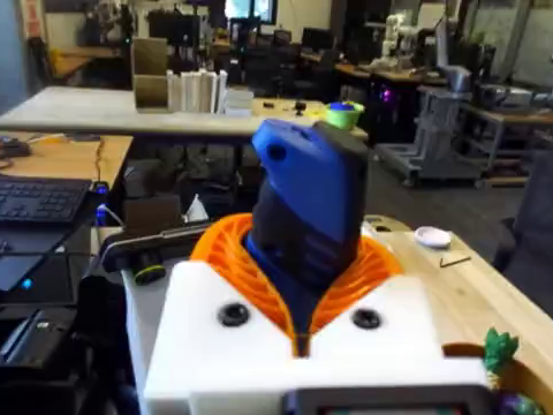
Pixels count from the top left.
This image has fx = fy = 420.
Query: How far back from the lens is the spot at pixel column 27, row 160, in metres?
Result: About 1.327 metres
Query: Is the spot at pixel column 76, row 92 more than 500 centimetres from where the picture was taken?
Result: No
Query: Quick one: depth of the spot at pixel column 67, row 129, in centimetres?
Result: About 164.9 centimetres
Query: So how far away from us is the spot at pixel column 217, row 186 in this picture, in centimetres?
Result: About 261.5 centimetres
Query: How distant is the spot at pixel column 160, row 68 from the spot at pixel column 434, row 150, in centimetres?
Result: About 248.9 centimetres
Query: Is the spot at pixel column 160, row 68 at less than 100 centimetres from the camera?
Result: No
